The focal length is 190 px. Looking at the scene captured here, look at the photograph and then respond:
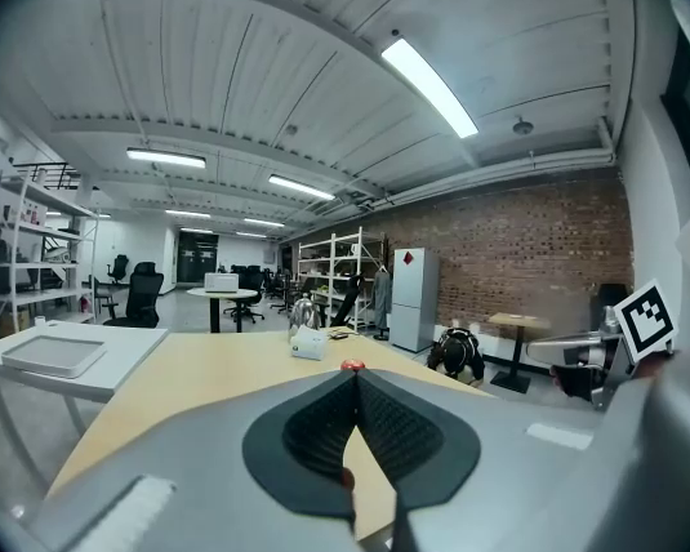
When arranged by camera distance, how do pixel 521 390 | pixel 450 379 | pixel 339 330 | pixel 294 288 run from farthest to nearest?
pixel 294 288
pixel 521 390
pixel 339 330
pixel 450 379

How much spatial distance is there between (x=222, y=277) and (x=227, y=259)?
3.320 metres

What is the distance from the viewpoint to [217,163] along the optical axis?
105.88 inches

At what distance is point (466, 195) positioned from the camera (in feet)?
8.309

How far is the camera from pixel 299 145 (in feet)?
7.760

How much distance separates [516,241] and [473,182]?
3.278 feet

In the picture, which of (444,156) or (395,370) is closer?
(395,370)

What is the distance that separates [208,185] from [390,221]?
3803 mm

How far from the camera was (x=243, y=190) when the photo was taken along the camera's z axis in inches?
148.45

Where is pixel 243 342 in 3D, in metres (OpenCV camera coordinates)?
(-0.472, 0.305, 0.819)

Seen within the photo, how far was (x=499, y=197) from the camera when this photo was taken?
214.6cm

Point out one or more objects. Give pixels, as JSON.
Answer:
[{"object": "apple", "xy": [351, 365]}]

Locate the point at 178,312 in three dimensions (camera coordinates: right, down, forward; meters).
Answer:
(-3.692, 0.805, 3.552)

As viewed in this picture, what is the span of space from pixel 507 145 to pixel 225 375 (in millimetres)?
3366

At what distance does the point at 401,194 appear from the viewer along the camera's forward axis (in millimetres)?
2993

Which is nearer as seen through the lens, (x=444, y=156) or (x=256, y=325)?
(x=444, y=156)

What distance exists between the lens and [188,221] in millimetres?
4945

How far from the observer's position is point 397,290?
2.810 meters
